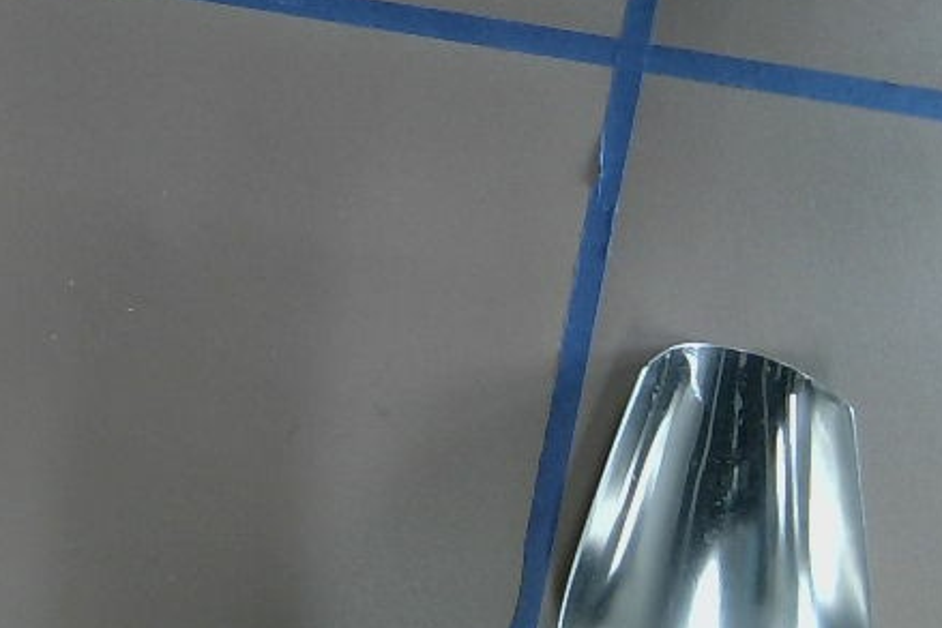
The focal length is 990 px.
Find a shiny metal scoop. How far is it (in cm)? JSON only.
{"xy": [713, 622], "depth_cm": 33.0}
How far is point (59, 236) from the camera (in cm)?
35.7
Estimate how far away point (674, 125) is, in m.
0.345
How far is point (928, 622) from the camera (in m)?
0.348
